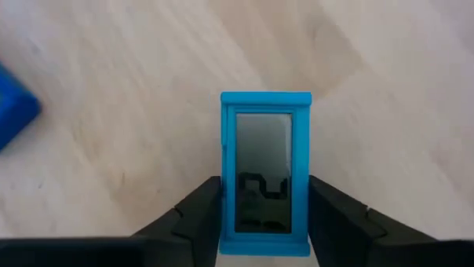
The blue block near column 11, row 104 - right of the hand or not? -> No
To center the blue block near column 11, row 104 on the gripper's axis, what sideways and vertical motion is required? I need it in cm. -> 11.1 cm left and 3.2 cm up
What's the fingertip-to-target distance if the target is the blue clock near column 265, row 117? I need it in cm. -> 3.0 cm
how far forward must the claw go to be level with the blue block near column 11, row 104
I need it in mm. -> 15 mm
